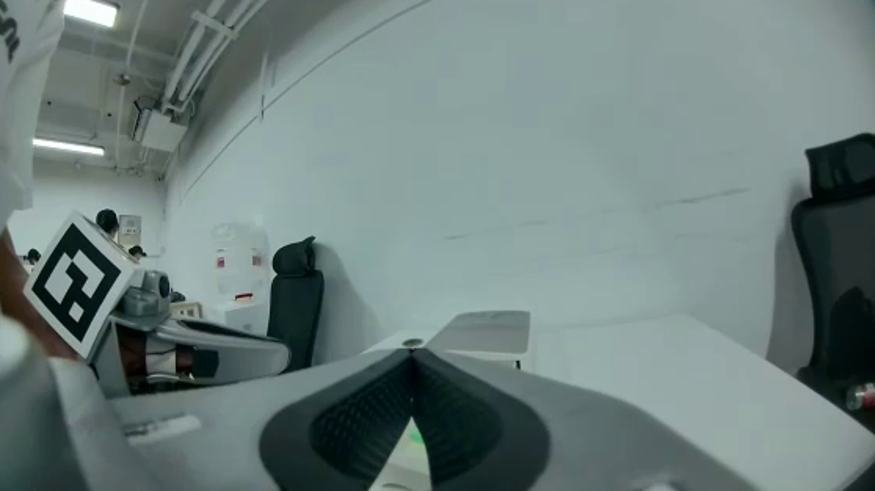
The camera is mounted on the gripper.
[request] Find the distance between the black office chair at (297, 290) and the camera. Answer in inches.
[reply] 35.7 in
